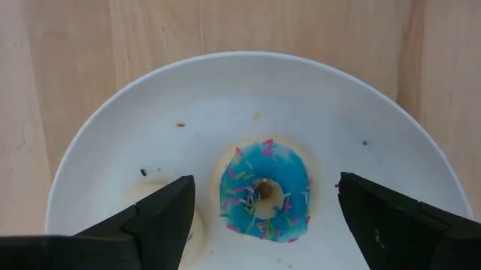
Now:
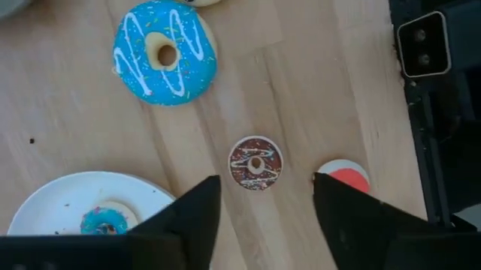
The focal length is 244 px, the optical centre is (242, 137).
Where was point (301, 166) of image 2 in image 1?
out of view
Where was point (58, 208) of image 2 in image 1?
[163, 128]
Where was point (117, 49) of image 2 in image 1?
out of view
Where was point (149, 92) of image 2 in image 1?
out of view
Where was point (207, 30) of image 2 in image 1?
out of view
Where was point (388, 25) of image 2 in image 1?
out of view
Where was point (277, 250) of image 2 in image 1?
out of view
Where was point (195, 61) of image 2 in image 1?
out of view
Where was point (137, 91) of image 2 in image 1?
out of view
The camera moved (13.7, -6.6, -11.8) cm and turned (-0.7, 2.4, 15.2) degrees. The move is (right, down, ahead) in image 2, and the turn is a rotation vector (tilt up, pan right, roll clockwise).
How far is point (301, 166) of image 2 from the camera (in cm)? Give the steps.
Same point in image 1: out of view, so can't triangulate
Estimated depth ≈ 22.9 cm
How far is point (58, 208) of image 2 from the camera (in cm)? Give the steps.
Same point in image 1: (163, 128)
Lens distortion: small
With the camera's turn undone = (163, 128) rotated by (0.7, -2.4, -15.2) degrees = (152, 148)
Parallax in x = 152 - 58 = 94 px
Pixels from centre = 152 - 242 = -90 px
Depth = (focal length × move right - pixels from centre × move ahead) / parallax = (244 × 13.7 - (-90) × (-11.8)) / 94 = (3342.8 - 1062) / 94 = 2280.8 / 94 = 24.3 cm
